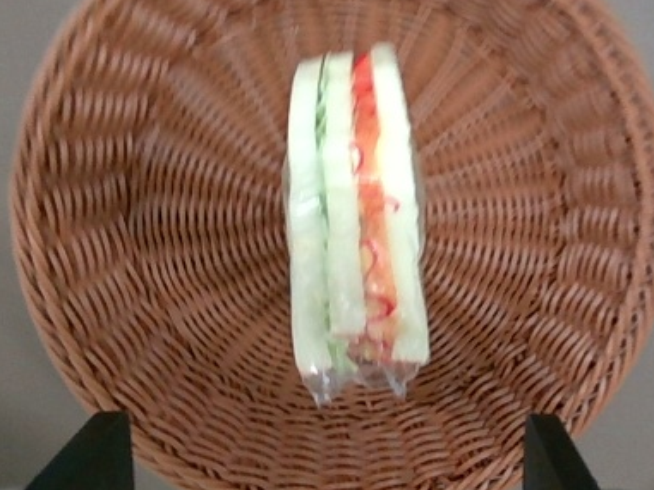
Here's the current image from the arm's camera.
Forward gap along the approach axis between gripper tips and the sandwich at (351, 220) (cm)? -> 7.2
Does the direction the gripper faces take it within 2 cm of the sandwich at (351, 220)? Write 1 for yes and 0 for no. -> 0
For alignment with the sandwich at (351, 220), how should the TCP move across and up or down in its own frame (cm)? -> right by 0.2, then up by 3.7
